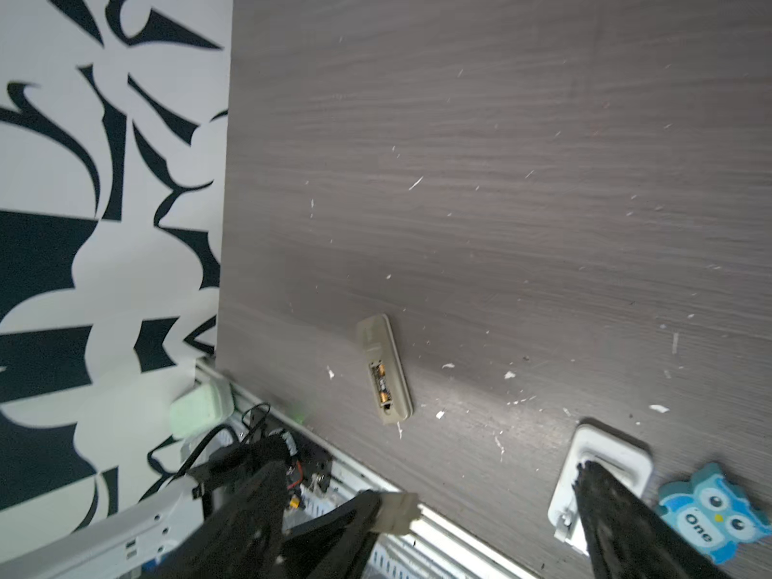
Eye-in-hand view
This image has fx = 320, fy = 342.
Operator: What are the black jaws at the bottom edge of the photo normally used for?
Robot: They are normally used for gripping and picking up objects.
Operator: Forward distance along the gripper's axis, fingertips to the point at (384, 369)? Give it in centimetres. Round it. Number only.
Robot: 27
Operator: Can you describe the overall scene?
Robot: A grey-brown, wood-grained surface scattered with small white flecks holds a slim beige object, a white item and a blue owl-shaped item. Black gripper jaws reach in from the bottom edge, near a metal rail and some wiring. A bold black-and-white pattern fills the left side.
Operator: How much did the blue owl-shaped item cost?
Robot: The photo can't tell us its price.
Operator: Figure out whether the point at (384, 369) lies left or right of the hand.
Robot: left
